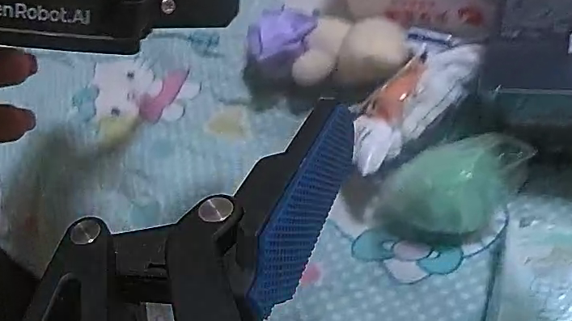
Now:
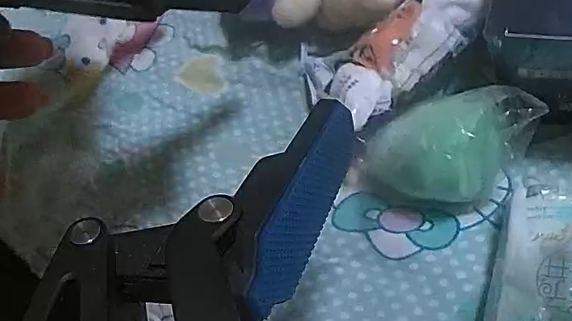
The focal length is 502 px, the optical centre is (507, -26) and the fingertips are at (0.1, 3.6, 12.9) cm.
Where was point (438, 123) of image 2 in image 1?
[442, 165]
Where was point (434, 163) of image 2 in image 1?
[439, 199]
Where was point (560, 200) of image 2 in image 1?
[548, 228]
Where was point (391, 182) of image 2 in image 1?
[402, 216]
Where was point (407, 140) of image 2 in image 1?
[415, 180]
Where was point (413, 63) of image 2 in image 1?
[419, 115]
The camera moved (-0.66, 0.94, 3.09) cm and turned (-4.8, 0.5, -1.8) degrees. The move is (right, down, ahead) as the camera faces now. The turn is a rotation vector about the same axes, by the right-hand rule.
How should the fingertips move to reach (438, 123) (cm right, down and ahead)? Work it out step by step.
In image 1: (442, 165)
Lens distortion: too large to triangulate
Depth ≈ 17.6 cm
Right of the camera ≈ -2.5 cm
Down from the camera ≈ 5.4 cm
Offset = (right, down, depth) - fingertips = (-2.5, 5.4, 17.6) - (0.1, 3.6, 12.9) = (-2.6, 1.8, 4.7) cm
Between the fingers? no
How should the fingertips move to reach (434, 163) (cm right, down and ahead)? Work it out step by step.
In image 1: (439, 199)
Lens distortion: too large to triangulate
Depth ≈ 17.3 cm
Right of the camera ≈ -2.7 cm
Down from the camera ≈ 6.9 cm
Offset = (right, down, depth) - fingertips = (-2.7, 6.9, 17.3) - (0.1, 3.6, 12.9) = (-2.8, 3.3, 4.4) cm
Between the fingers? no
